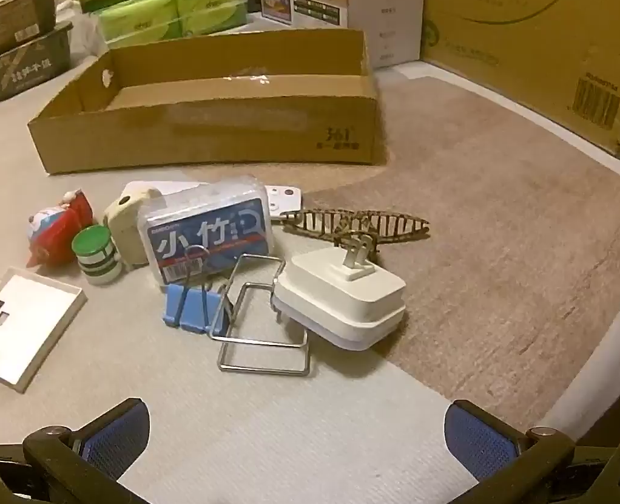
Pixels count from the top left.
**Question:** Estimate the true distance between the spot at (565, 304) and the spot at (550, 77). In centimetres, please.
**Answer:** 31 cm

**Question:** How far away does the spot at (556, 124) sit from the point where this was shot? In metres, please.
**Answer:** 0.46 m

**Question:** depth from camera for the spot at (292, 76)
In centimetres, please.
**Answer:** 54 cm

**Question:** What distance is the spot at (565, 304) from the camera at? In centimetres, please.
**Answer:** 27 cm

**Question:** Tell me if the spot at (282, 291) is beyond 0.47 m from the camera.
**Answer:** No

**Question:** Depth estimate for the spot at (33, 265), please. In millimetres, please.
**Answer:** 314 mm

